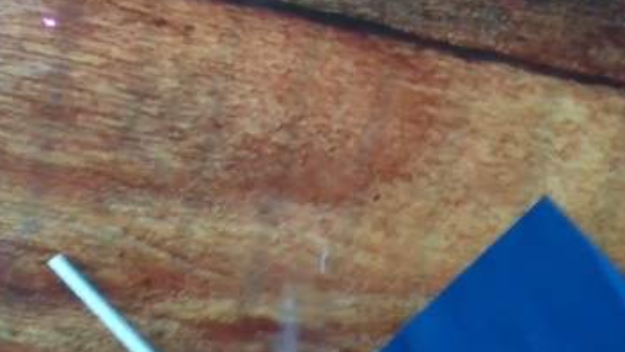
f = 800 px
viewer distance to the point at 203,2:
16 in.
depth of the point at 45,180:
16 in.
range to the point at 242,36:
16 in.
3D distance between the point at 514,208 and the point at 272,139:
5 in.
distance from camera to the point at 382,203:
16 in.
